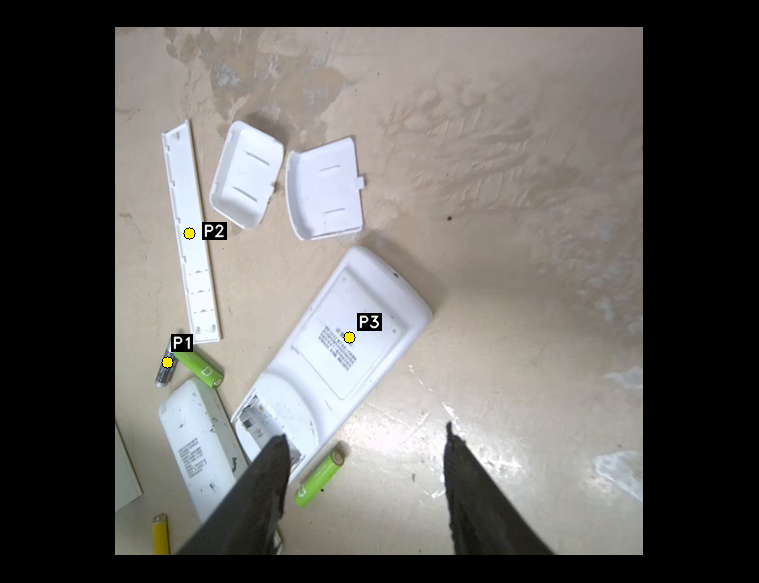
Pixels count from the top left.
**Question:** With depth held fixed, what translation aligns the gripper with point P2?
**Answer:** 12.8 cm left; 2.1 cm up

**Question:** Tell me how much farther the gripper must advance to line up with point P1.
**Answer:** 12.2 cm

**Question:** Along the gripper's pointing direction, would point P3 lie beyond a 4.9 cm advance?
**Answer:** yes

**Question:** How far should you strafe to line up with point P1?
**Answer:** 15.1 cm left

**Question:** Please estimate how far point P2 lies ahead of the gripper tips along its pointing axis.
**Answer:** 15.5 cm

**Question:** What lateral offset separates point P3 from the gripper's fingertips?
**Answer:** 0.7 cm left

